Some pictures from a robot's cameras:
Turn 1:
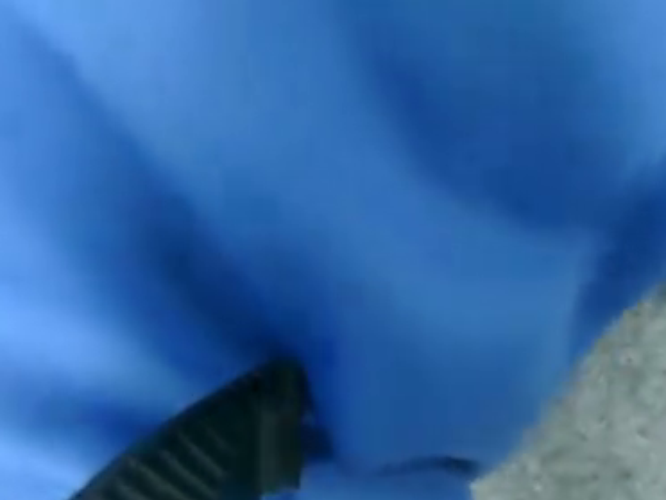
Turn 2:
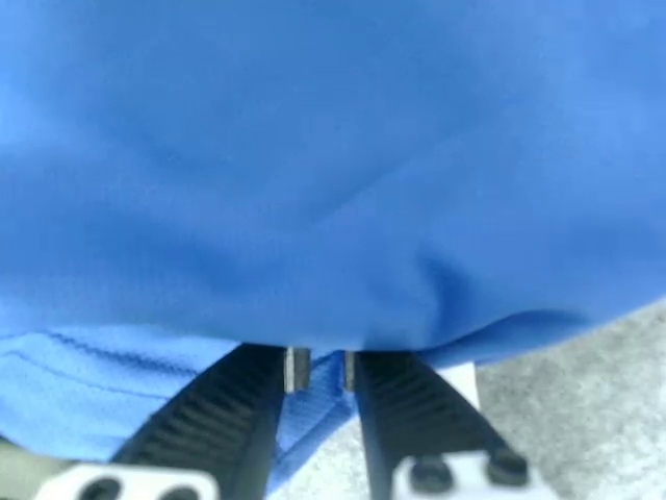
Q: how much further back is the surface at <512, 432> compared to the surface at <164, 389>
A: 2.0 centimetres
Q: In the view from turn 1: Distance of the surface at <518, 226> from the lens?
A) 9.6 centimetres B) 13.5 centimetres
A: B
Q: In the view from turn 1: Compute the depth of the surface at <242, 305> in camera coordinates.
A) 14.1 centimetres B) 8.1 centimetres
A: A
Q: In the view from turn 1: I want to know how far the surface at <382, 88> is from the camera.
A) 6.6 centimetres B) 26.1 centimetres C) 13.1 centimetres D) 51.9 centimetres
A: C
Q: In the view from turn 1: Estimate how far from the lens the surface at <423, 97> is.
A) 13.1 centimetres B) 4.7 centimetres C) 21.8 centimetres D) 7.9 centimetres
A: A
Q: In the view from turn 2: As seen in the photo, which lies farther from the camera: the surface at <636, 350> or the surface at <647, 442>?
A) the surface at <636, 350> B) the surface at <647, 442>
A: B
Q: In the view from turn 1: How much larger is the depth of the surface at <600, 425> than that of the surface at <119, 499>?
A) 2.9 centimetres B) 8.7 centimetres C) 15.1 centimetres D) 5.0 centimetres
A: B
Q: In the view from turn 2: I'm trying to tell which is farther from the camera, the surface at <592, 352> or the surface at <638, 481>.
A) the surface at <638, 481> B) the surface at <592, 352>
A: A
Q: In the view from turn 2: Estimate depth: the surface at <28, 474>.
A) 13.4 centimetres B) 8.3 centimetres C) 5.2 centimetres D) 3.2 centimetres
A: A
